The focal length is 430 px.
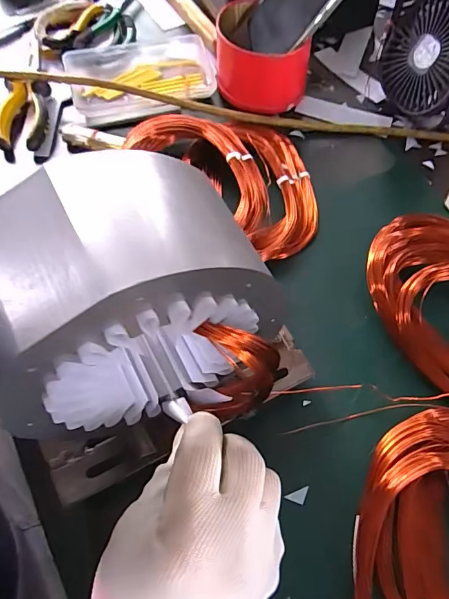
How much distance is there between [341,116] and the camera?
0.51m

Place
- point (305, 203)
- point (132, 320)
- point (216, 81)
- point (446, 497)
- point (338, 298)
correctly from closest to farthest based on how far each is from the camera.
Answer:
point (132, 320)
point (446, 497)
point (338, 298)
point (305, 203)
point (216, 81)

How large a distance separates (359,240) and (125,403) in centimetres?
27.8

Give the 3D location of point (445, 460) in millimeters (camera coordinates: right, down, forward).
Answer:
(160, 117, 279)

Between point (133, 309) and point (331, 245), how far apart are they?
0.921 ft

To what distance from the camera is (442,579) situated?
259mm

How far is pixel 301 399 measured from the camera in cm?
33.6

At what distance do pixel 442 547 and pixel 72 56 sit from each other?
610 millimetres

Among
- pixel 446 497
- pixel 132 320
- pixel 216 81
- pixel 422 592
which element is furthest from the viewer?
pixel 216 81

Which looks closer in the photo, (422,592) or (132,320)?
(132,320)

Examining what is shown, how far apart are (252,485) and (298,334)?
0.20m

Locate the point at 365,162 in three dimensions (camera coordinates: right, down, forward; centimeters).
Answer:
(15.7, -14.7, 47.1)

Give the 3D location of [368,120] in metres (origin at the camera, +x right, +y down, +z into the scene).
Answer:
(0.171, -0.205, 0.507)

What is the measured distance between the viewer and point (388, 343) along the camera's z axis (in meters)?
0.36

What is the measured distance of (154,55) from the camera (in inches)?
21.77

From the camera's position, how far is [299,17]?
0.47 metres

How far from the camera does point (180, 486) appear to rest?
19.4cm

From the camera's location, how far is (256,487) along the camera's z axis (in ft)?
0.66

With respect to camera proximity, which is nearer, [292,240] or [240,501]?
[240,501]

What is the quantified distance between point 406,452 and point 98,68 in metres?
0.53

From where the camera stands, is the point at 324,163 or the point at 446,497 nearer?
the point at 446,497

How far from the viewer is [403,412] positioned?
1.047 feet

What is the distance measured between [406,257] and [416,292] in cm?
3.9
